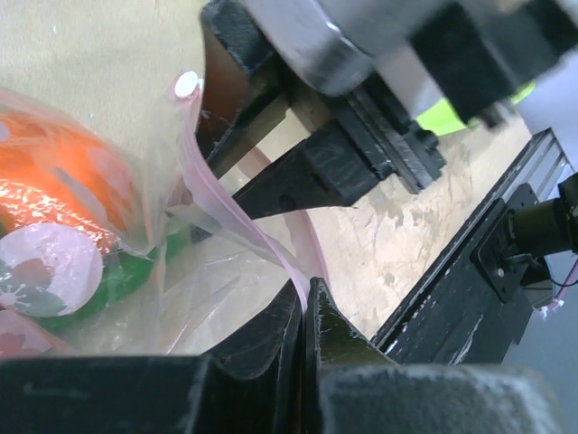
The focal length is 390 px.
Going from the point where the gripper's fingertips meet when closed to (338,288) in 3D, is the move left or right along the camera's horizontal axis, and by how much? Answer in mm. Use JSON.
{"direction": "right", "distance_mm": 32}

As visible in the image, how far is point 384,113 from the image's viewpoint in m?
0.105

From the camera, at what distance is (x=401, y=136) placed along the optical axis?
0.108 meters

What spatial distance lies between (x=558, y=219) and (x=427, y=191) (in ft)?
0.483

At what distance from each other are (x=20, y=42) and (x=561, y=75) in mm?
704

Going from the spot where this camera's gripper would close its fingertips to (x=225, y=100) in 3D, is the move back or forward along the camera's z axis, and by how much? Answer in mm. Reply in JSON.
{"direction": "back", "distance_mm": 24}

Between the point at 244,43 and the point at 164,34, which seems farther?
the point at 164,34

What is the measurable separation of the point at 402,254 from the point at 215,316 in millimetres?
190

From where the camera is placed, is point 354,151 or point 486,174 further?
point 486,174

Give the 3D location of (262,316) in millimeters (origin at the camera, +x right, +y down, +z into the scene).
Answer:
(-6, 25, 100)

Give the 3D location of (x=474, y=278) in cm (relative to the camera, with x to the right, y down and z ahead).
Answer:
(20.0, 6.6, 40.1)

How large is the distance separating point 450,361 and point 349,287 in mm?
128

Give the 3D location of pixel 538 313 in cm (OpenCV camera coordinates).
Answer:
(30.5, 11.8, 44.5)

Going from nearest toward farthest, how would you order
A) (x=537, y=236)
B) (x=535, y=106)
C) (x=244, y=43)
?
(x=244, y=43) < (x=537, y=236) < (x=535, y=106)

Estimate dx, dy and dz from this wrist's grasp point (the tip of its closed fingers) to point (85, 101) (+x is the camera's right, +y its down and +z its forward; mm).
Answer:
(-132, -96, 103)

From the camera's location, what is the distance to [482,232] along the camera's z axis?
43.3 cm

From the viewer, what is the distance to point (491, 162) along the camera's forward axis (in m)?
0.504

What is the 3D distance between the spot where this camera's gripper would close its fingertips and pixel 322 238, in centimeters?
17.0

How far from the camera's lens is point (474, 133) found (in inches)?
19.75

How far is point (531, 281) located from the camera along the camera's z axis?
0.441 meters

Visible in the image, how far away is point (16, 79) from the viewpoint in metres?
0.235

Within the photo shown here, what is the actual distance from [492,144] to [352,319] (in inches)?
14.41

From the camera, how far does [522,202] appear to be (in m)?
0.492

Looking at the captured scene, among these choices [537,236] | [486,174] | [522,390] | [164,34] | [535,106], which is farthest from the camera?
[535,106]

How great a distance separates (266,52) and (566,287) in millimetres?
566

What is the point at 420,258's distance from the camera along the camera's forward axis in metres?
0.372

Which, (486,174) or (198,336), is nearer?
(198,336)
